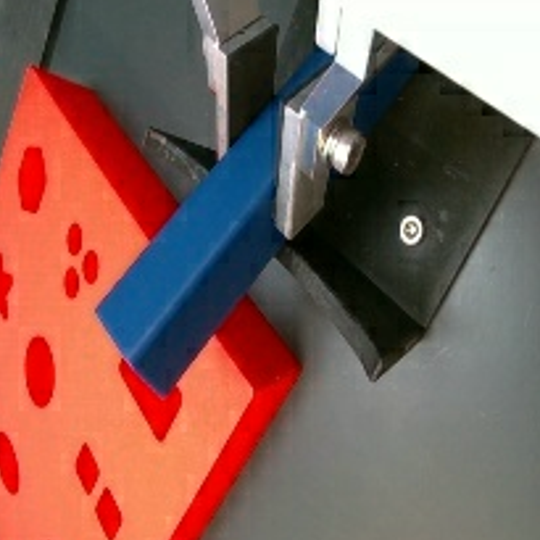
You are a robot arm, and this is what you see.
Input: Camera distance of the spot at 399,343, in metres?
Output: 0.149
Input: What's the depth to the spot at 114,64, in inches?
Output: 11.6
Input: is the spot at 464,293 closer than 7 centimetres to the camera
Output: No.
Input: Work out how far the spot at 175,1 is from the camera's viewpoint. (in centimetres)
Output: 26.5
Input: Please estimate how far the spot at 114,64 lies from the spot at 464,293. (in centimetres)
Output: 25.8
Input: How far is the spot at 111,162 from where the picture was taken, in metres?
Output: 0.245
